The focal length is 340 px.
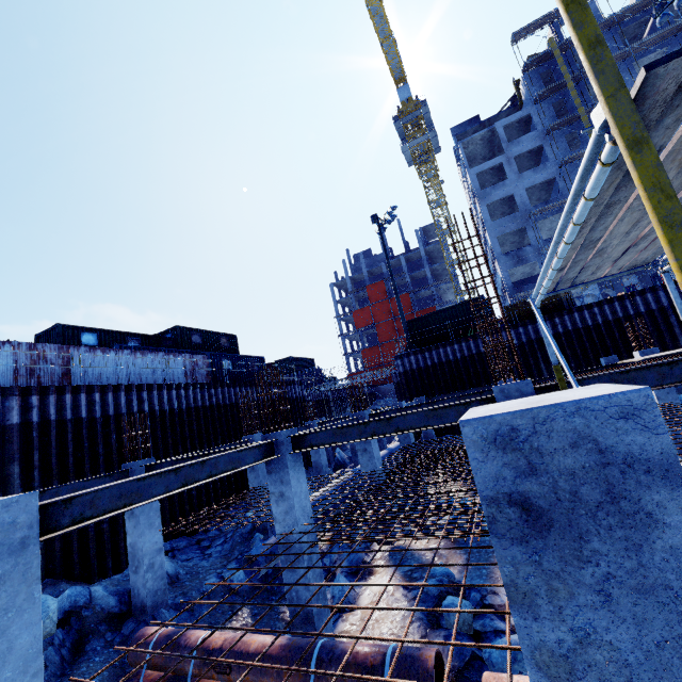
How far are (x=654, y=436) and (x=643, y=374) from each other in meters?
5.49

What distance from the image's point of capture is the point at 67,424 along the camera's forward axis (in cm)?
1230

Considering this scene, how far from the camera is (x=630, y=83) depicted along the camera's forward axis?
33.4 m

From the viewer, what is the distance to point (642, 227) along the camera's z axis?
3096 mm

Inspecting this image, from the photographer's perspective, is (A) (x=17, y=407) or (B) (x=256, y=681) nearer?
(B) (x=256, y=681)

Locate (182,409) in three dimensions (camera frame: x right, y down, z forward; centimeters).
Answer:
(-779, 339, 1680)

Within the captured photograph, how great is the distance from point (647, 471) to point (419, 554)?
10.8 m

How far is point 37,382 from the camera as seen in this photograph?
45.6 ft

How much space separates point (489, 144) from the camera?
41344 mm

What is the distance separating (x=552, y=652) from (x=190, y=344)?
2633 centimetres

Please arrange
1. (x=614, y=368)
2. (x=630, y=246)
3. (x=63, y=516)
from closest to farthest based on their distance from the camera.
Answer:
1. (x=630, y=246)
2. (x=63, y=516)
3. (x=614, y=368)

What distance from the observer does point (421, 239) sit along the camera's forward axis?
228ft

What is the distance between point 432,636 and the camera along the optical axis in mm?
6582

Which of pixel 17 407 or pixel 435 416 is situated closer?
pixel 435 416

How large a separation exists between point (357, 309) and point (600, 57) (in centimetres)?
6646

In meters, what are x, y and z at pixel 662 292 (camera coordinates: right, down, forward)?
(17.49, -2.64, 18.56)

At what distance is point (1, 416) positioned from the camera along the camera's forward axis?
428 inches

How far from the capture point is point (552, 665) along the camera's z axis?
44.5 inches

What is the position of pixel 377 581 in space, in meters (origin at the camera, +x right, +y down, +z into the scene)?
(0.98, 6.41, 9.10)

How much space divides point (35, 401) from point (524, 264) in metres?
39.7

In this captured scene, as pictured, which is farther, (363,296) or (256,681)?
(363,296)

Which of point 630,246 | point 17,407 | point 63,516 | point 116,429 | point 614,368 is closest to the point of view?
point 630,246

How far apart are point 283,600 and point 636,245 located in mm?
11975
